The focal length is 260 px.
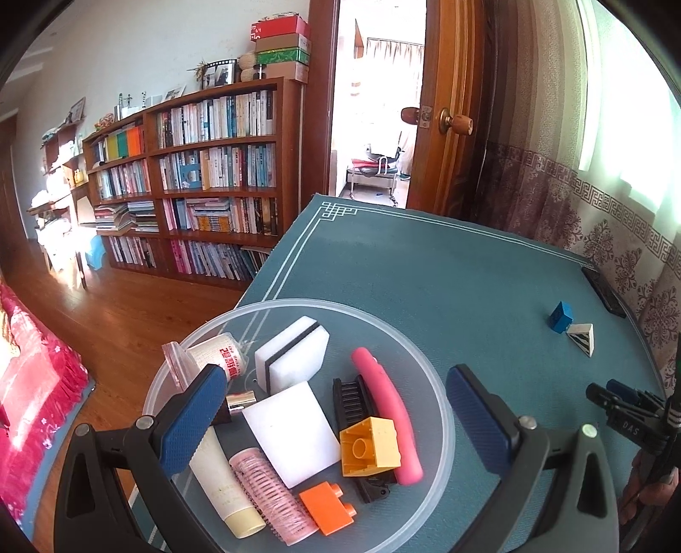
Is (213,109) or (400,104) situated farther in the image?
(400,104)

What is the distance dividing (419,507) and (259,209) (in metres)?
1.263

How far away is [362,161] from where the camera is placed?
2711mm

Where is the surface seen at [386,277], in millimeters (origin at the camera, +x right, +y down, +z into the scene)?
(65, -17, 332)

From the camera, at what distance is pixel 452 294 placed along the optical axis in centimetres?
31.5

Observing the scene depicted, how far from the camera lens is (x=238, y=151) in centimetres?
101.6

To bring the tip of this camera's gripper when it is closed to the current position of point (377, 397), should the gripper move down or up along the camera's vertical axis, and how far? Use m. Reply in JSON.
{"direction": "down", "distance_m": 0.040}

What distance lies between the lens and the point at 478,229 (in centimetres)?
48.9

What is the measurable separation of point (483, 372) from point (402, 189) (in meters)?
3.387

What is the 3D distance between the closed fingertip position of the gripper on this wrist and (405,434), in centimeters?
7.4

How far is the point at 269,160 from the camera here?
1021mm

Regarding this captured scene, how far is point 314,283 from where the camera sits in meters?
0.318

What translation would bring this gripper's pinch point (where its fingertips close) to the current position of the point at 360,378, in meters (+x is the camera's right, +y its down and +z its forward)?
(0.019, 0.034, 0.066)

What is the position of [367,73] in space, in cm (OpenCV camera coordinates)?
(46.1, -315.1, 280.4)

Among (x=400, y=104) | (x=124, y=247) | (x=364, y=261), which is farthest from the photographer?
(x=400, y=104)

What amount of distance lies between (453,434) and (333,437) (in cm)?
8.2

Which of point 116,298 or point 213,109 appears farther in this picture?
point 116,298

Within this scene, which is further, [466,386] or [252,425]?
[252,425]

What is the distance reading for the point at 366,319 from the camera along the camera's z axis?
0.743 ft

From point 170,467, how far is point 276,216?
1224 millimetres

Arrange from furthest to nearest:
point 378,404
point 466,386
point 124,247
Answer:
1. point 124,247
2. point 378,404
3. point 466,386

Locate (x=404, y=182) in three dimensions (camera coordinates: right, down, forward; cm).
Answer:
(94.1, -148.7, 327.6)

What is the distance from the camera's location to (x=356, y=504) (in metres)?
0.133

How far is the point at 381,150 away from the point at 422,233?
2598mm

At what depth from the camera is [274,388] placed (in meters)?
0.177

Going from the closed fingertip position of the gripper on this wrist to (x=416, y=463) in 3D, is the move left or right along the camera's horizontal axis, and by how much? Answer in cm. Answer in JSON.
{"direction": "right", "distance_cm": 4.9}

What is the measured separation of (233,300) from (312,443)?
132.6cm
